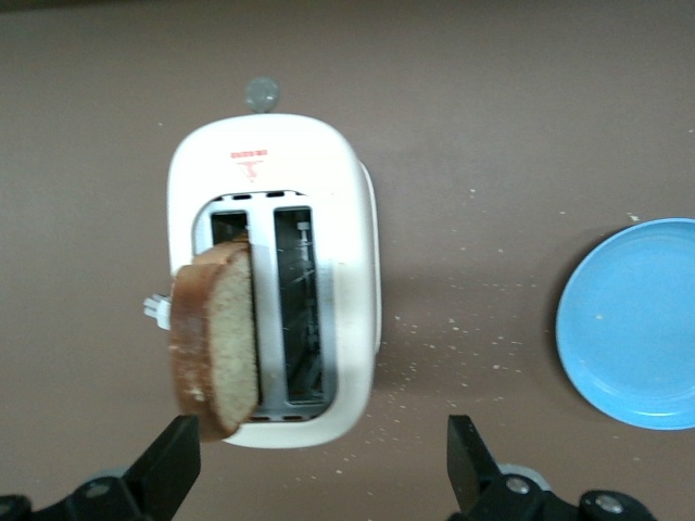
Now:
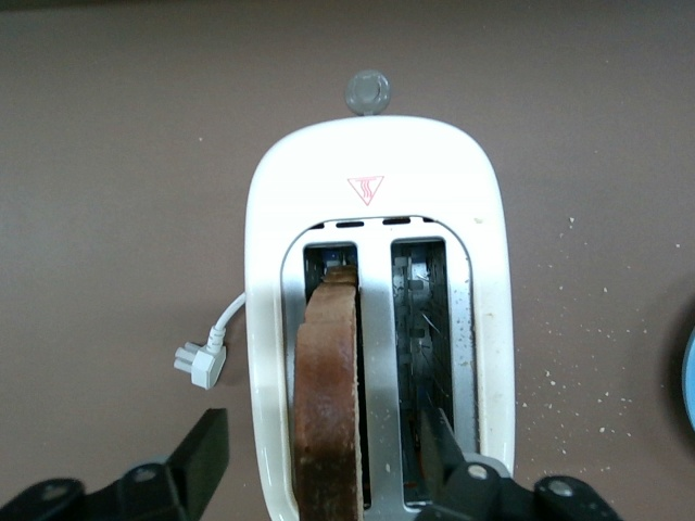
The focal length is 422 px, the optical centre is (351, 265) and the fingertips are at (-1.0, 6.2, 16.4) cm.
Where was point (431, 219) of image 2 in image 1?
[300, 193]
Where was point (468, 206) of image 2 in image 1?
[326, 183]
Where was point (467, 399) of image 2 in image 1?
[329, 326]
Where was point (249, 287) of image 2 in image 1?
[171, 245]
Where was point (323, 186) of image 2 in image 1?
[219, 168]
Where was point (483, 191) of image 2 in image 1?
[338, 171]
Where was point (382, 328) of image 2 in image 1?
[268, 274]
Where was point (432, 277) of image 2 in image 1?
[312, 237]
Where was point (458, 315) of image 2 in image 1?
[322, 264]
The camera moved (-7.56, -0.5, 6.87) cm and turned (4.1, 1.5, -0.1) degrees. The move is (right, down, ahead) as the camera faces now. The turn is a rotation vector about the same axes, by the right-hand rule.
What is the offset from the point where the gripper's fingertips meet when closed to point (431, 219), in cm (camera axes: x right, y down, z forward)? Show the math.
In image 1: (300, 193)
Lens distortion: small
Without the rotation = (300, 193) rotated by (-4.1, -1.5, 0.1) degrees = (289, 223)
Shift in x = 289 - 431 = -142 px
Pixels from centre = 289 - 351 = -62 px
Depth = (focal length * move right - pixels from centre * move ahead) / shift = (422 * (-7.56) - (-62) * 6.87) / (-142) = (-3190.32 - (-425.94)) / (-142) = -2764.38 / (-142) = 19.5 cm
Right of the camera = (x - centre x) * depth / focal length = (431 - 351) * 19.5 / 422 = 3.7 cm
Down from the camera = (y - centre y) * depth / focal length = (219 - 265) * 19.5 / 422 = -2.1 cm
Offset = (right, down, depth) - fingertips = (3.7, -2.1, 19.5) - (-1.0, 6.2, 16.4) = (4.7, -8.3, 3.1) cm
Would the fingertips close on that exact spot? no
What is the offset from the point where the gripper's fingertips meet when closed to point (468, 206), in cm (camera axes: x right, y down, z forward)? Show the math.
In image 1: (326, 183)
Lens distortion: small
Without the rotation = (326, 183) rotated by (-4.1, -1.5, 0.1) degrees = (315, 214)
Shift in x = 315 - 468 = -153 px
Pixels from centre = 315 - 351 = -36 px
Depth = (focal length * move right - pixels from centre * move ahead) / shift = (422 * (-7.56) - (-36) * 6.87) / (-153) = (-3190.32 - (-247.32)) / (-153) = -2943 / (-153) = 19.2 cm
Right of the camera = (x - centre x) * depth / focal length = (468 - 351) * 19.2 / 422 = 5.3 cm
Down from the camera = (y - centre y) * depth / focal length = (206 - 265) * 19.2 / 422 = -2.7 cm
Offset = (right, down, depth) - fingertips = (5.3, -2.7, 19.2) - (-1.0, 6.2, 16.4) = (6.3, -8.9, 2.8) cm
Would the fingertips close on that exact spot? no
